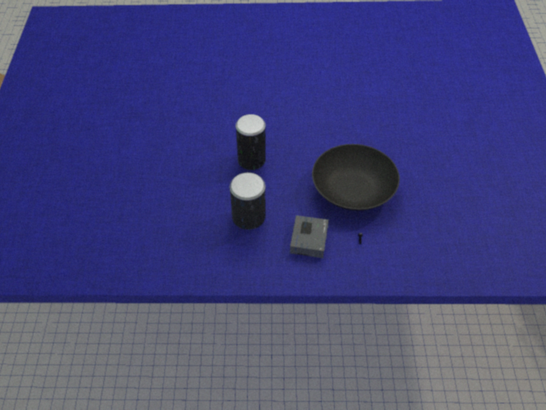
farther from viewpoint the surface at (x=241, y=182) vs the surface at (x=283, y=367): The surface at (x=283, y=367).
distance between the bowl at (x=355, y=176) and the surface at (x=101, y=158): 0.60 meters.
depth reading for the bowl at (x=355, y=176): 1.47 meters.
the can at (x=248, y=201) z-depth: 1.30 meters.
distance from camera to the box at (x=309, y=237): 1.34 meters.
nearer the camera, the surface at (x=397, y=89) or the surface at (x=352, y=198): The surface at (x=352, y=198).
